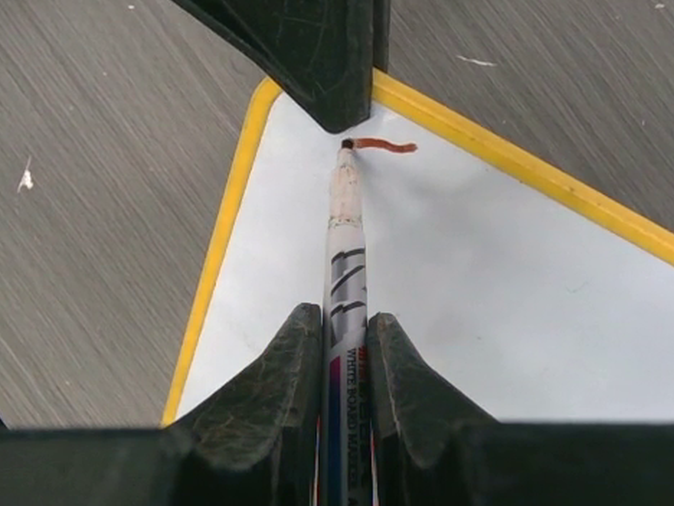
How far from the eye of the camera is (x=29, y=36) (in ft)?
1.306

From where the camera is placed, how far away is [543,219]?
16.6cm

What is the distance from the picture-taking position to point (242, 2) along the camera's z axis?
5.67 inches

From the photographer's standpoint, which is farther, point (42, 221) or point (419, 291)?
point (42, 221)

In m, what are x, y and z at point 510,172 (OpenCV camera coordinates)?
(0.045, -0.021, 0.160)

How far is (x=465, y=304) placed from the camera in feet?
0.664

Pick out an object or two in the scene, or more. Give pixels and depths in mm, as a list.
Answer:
- marker [342, 242]: 149 mm

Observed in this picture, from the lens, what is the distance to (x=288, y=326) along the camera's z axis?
13.1cm

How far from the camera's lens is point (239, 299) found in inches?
9.33

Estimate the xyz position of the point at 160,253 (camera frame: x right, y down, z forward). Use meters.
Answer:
(-0.109, 0.000, 0.393)

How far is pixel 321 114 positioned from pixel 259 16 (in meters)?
0.028

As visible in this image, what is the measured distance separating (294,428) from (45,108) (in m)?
0.380

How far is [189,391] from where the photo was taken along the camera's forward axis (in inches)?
11.91

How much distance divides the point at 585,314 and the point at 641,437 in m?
0.163

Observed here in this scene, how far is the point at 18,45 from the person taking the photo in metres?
0.398

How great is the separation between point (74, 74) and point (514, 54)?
0.914 feet

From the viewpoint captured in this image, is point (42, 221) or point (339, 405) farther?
point (42, 221)

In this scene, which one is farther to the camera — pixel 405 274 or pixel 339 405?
pixel 405 274
